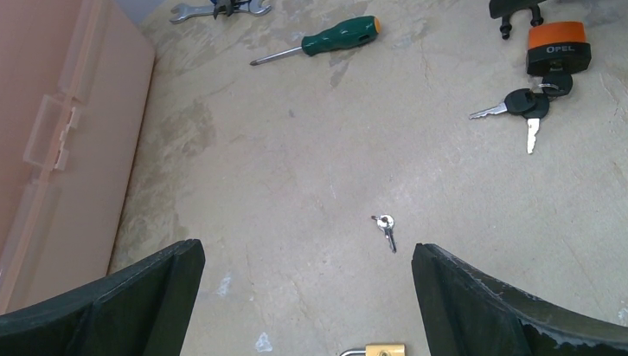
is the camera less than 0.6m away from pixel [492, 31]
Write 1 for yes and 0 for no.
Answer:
1
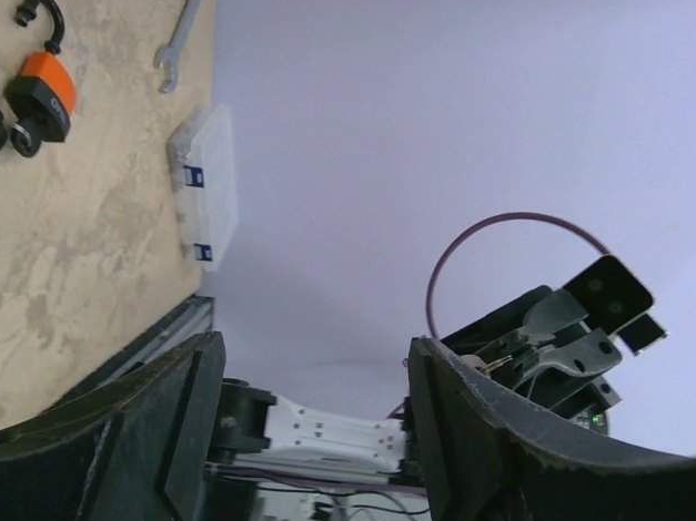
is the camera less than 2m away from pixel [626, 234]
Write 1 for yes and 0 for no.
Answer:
1
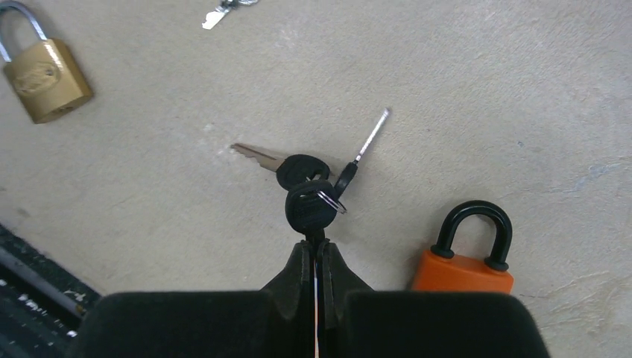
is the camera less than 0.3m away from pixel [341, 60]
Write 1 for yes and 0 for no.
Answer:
1
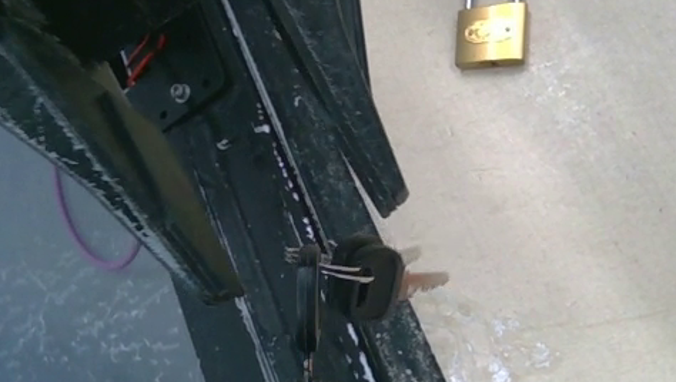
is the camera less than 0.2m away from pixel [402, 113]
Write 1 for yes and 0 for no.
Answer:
0
